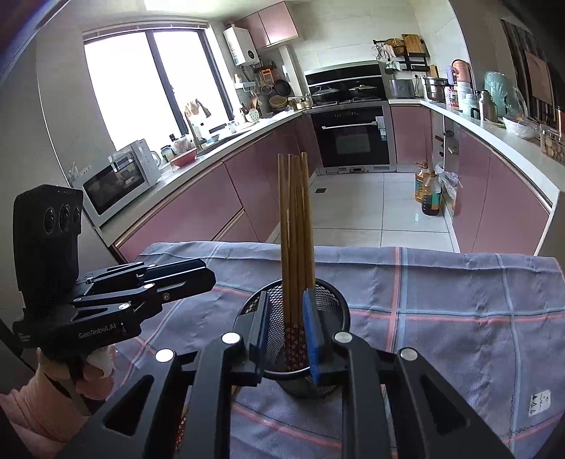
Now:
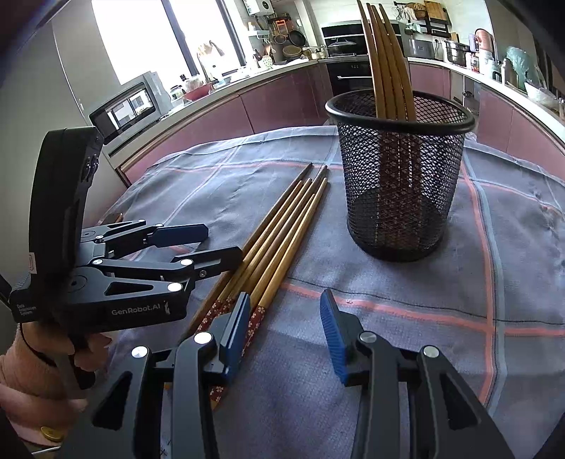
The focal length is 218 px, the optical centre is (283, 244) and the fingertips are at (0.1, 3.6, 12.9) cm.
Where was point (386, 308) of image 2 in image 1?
[286, 430]
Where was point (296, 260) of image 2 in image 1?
[238, 390]
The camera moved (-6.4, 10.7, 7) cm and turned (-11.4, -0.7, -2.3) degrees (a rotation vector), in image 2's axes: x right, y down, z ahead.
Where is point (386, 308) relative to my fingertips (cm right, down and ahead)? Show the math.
Same point in image 1: (286, 430)
Lens distortion: too large to triangulate
Estimated depth ≈ 11.5 cm
Right of the camera ≈ 6.2 cm
Down from the camera ≈ 3.8 cm
From the fingertips = (right, down, depth) - fingertips = (6.2, 3.8, 11.5) - (0.1, 3.6, 12.9) = (6.1, 0.2, -1.4) cm
Between the fingers? no
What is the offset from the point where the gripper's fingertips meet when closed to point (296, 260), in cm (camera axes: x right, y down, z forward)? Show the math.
Same point in image 1: (238, 390)
Lens distortion: too large to triangulate
Estimated depth ≈ 16.1 cm
Right of the camera = (x - centre x) · depth / focal length = (296 - 283) · 16.1 / 218 = 1.0 cm
Down from the camera = (y - centre y) · depth / focal length = (260 - 244) · 16.1 / 218 = 1.2 cm
From the fingertips = (right, down, depth) - fingertips = (1.0, 1.2, 16.1) - (0.1, 3.6, 12.9) = (0.9, -2.4, 3.2) cm
Between the fingers? no
